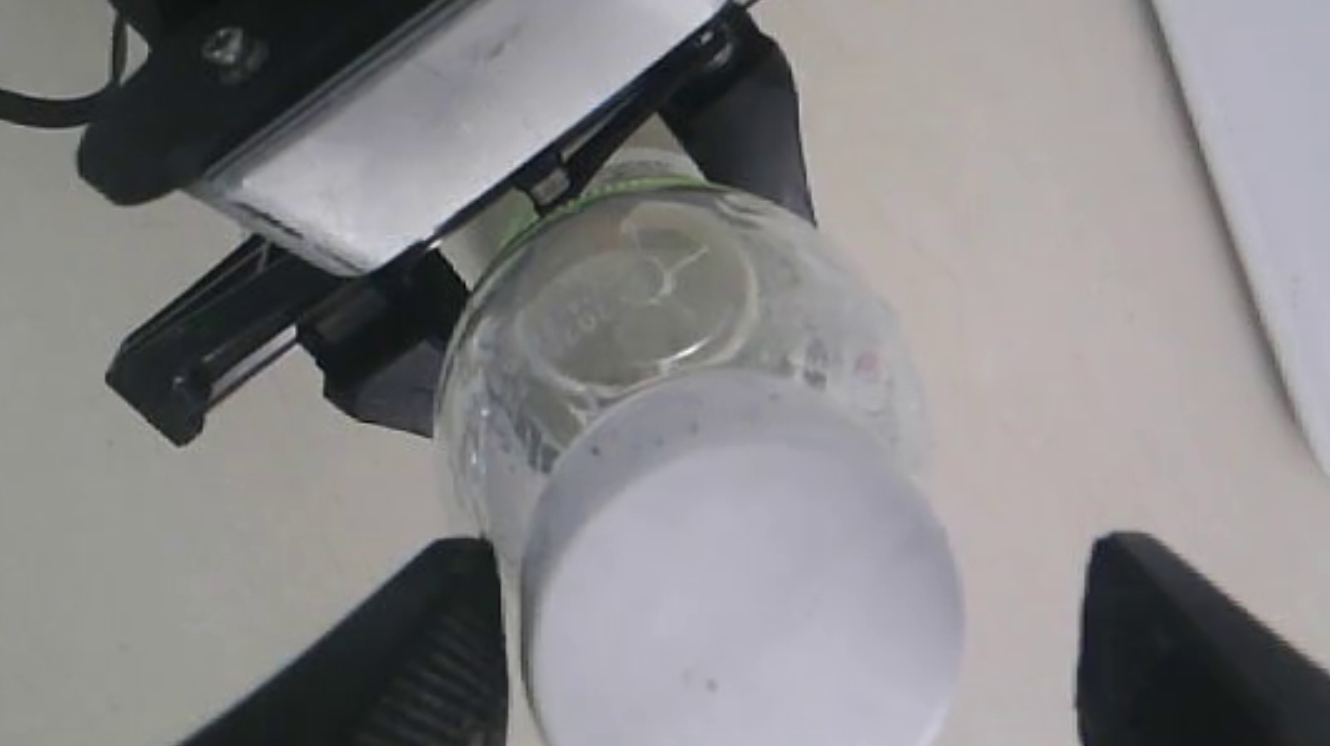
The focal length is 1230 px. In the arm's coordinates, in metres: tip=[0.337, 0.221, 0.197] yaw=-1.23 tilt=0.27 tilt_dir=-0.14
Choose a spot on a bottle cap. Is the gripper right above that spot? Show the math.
Bottle cap: pixel (745, 672)
Going straight down, the gripper lands at: (798, 627)
Error right in the image ≈ -0.008 m
Error up in the image ≈ 0.003 m
Image right, in the arm's axes = (cos(yaw), sin(yaw)) = (cos(-1.23), sin(-1.23)) = (0.334, -0.942)
Image up, in the arm's axes = (-sin(yaw), cos(yaw)) = (0.942, 0.334)
Move = error right × image right + error up × image up = -0.008 × (0.334, -0.942) + 0.003 × (0.942, 0.334) = (0.000, 0.009) m
Goal = tip + move = (0.337, 0.221) + (0.000, 0.009) = (0.337, 0.230) m
Length of the move = √(0.000² + 0.009²) = 0.009 m
Lined up (within 0.02 m)? 0.009 < 0.02, so yes
